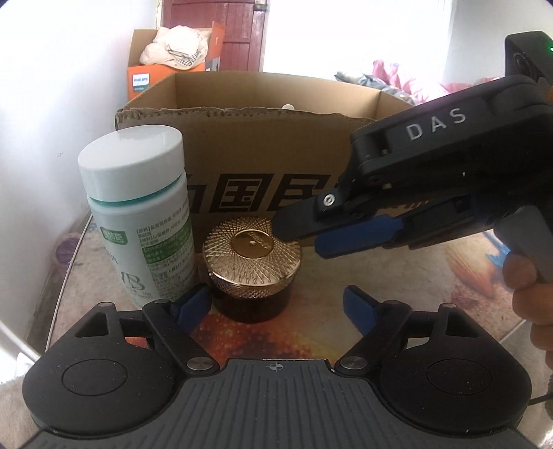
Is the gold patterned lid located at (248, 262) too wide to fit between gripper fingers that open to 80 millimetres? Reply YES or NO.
NO
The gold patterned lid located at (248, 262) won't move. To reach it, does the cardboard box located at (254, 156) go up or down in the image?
down
